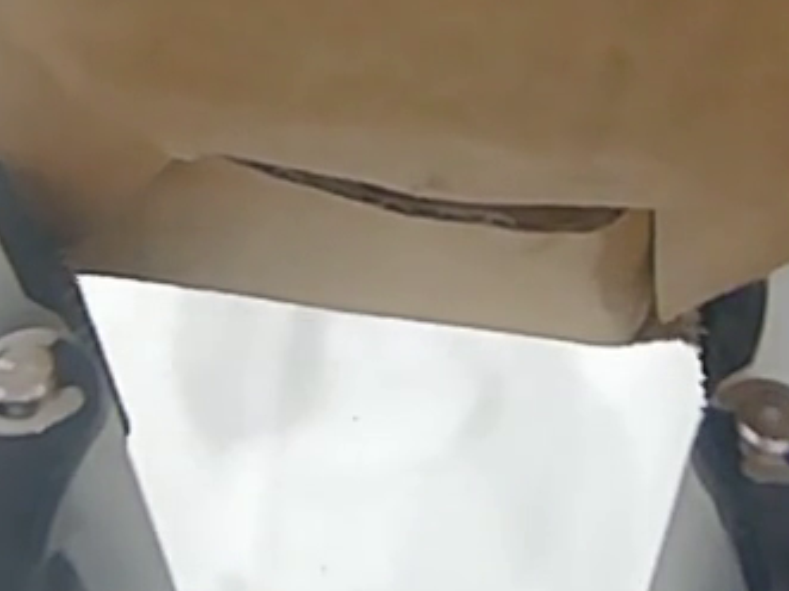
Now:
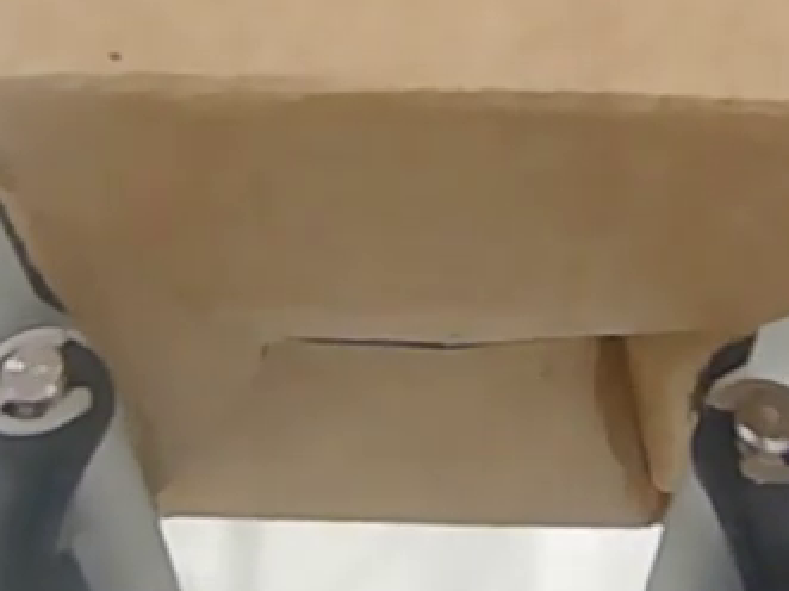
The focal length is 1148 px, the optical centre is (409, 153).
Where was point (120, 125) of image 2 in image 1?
moved
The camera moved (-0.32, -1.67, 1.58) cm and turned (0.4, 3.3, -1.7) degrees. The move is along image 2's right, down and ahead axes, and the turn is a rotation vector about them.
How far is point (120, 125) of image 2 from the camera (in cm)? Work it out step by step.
Same point in image 1: it moved, so can't triangulate
Estimated depth ≈ 7.0 cm
